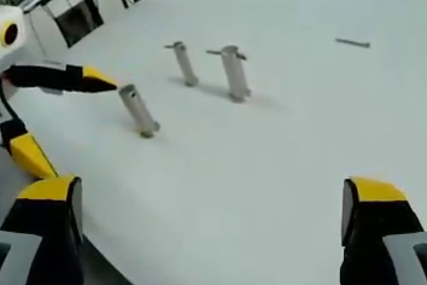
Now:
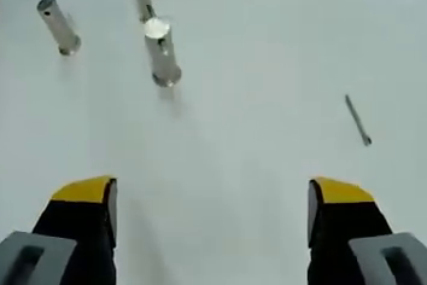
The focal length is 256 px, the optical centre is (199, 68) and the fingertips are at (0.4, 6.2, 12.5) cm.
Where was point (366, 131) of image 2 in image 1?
[363, 42]
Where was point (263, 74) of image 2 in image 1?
[288, 61]
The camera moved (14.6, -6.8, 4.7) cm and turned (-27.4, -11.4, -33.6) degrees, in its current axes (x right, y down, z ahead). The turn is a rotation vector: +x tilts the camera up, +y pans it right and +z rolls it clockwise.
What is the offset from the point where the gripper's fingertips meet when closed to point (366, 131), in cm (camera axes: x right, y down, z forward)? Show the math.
Match in image 1: (363, 42)
Lens distortion: too large to triangulate
Depth: about 19.2 cm
Right of the camera: about 15.2 cm
Down from the camera: about 5.7 cm
From the fingertips = (right, down, depth) - fingertips = (15.2, 5.7, 19.2) - (0.4, 6.2, 12.5) = (14.8, -0.5, 6.7) cm
Between the fingers? no
